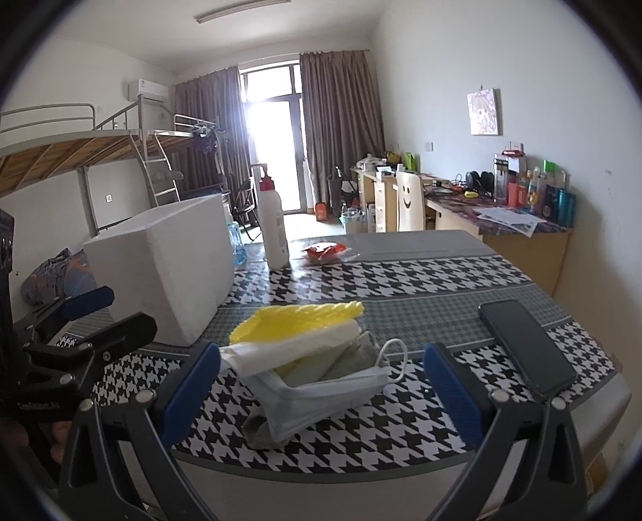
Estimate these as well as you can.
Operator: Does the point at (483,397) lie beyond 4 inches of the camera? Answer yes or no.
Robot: no
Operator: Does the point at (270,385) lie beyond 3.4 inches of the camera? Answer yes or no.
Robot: yes
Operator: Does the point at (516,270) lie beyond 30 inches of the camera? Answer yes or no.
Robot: no
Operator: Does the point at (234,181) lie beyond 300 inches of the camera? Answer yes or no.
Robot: no
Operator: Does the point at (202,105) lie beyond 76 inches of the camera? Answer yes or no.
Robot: yes
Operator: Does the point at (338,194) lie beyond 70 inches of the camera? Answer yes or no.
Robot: yes
